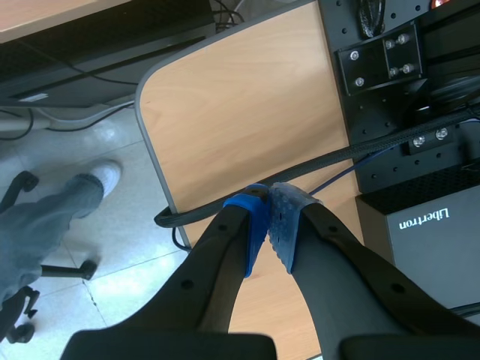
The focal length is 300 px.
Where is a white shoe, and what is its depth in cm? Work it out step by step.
Position in the image: (107, 170)
Edge pixels: (100, 162), (115, 187)
Size in pixels = √((115 − 100)² + (187 − 162)²) = 29 px
Actual size ≈ 9.9 cm
Depth = focal length × actual size / size in pixels = 300 × 9.9 / 29 = 102.4 cm
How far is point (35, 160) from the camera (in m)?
1.043
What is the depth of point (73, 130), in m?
1.028
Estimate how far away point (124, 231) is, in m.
1.112
